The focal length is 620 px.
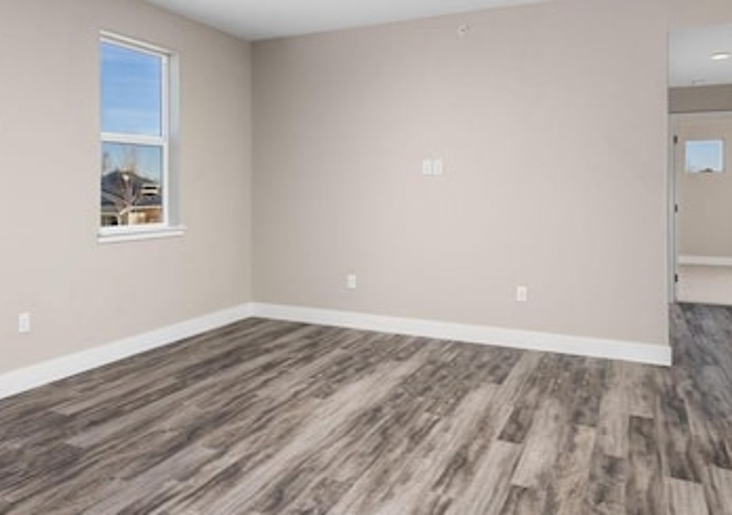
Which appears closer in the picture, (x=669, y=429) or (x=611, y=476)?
(x=611, y=476)

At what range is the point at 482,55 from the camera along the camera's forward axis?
192 inches

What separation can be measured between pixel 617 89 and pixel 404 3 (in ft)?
5.37

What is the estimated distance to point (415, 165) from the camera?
5195 mm

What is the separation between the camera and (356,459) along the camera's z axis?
285cm

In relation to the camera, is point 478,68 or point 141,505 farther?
point 478,68

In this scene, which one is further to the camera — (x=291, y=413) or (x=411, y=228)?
(x=411, y=228)

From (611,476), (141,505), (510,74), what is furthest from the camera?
(510,74)

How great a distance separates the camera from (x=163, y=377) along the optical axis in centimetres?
393

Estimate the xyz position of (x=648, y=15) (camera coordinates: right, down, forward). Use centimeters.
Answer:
(192, -167, 440)

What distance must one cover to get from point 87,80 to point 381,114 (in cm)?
239

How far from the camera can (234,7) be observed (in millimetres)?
4574

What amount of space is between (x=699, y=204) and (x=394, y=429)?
9787 millimetres

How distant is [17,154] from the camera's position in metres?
3.45

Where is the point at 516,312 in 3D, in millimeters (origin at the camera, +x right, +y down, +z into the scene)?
(1125, 402, 4940)

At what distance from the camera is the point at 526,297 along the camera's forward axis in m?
4.91

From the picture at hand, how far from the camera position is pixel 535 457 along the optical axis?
9.68ft

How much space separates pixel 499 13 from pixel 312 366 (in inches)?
118

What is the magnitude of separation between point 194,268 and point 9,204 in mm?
1790

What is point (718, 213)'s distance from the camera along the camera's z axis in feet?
36.1

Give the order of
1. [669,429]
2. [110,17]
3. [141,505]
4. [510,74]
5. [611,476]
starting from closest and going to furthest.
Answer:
[141,505] → [611,476] → [669,429] → [110,17] → [510,74]

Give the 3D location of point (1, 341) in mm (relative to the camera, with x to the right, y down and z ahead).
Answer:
(-2099, 481, 3428)

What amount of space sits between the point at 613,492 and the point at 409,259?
2.87m
